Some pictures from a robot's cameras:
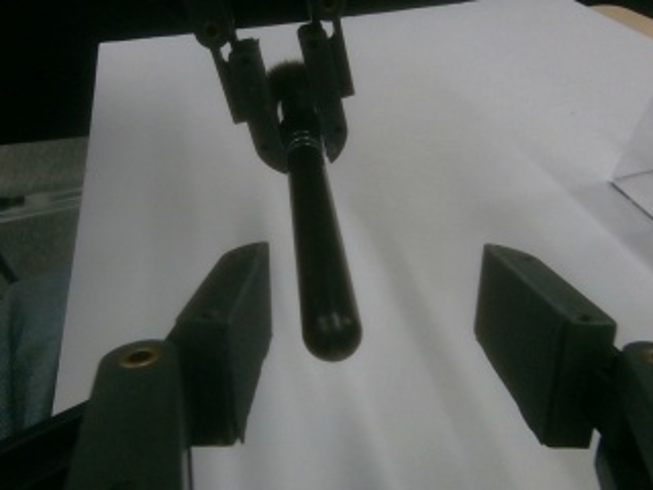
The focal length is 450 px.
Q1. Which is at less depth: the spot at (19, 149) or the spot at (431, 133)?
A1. The spot at (431, 133)

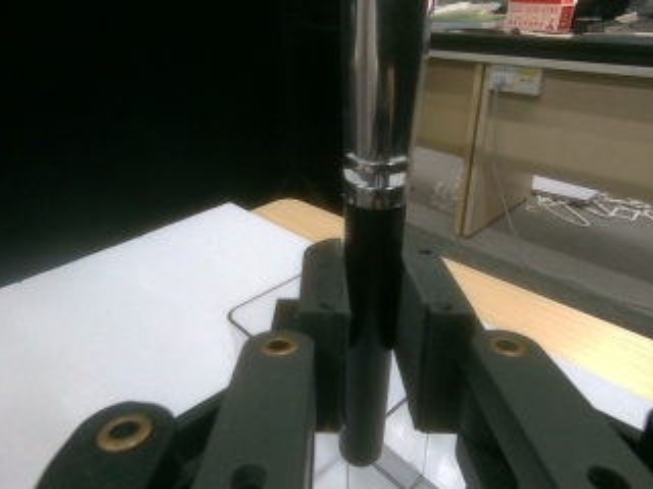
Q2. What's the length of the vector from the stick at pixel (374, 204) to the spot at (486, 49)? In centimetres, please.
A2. 143.6 centimeters

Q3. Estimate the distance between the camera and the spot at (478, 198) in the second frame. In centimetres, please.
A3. 177.3 centimeters

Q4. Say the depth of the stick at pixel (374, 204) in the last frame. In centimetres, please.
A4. 6.9 centimeters

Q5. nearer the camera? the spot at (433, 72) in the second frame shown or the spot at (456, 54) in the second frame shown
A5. The spot at (456, 54) in the second frame shown

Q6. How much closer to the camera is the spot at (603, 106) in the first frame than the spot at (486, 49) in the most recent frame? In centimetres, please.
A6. 97.7 centimeters

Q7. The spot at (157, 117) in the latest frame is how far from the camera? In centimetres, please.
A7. 98.0 centimeters

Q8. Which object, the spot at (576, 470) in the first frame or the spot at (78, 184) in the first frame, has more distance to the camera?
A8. The spot at (78, 184) in the first frame

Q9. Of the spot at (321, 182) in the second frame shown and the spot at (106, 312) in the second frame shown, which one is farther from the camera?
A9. The spot at (321, 182) in the second frame shown

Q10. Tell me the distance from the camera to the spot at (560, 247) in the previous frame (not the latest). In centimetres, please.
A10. 22.7 centimeters

